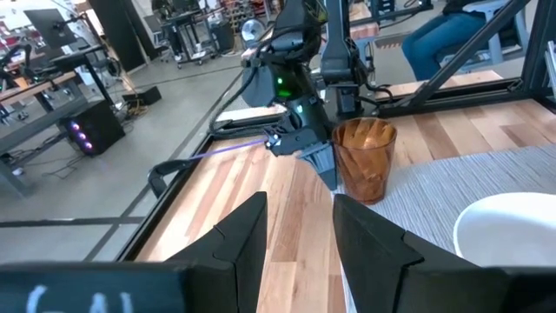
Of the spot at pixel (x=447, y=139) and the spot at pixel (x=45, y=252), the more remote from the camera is the spot at pixel (x=45, y=252).
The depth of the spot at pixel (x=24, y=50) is 346 centimetres.
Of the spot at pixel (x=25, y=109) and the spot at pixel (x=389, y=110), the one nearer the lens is the spot at pixel (x=389, y=110).
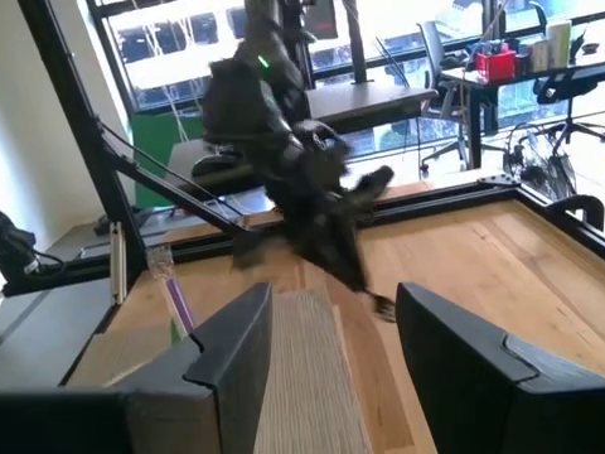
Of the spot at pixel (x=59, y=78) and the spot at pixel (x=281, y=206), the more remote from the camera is the spot at pixel (x=59, y=78).
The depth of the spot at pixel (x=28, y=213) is 319 centimetres.
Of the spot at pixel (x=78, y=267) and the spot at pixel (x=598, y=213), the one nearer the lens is the spot at pixel (x=598, y=213).
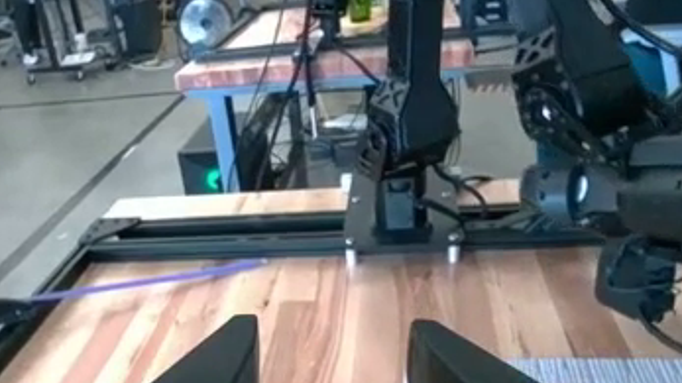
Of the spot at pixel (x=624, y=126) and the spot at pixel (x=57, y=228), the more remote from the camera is the spot at pixel (x=57, y=228).
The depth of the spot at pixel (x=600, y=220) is 45 centimetres.
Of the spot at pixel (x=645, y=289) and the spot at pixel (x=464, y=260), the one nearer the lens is the spot at pixel (x=645, y=289).
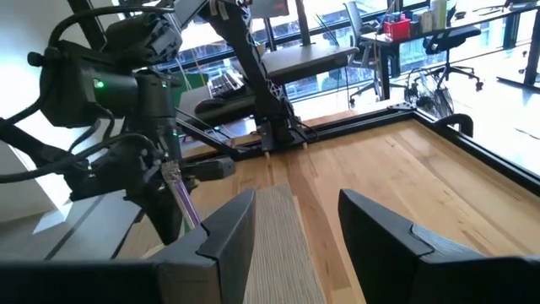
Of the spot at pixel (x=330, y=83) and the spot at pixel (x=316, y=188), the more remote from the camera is the spot at pixel (x=330, y=83).
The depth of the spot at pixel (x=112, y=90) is 27 centimetres.
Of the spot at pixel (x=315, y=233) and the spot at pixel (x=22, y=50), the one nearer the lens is the spot at pixel (x=315, y=233).
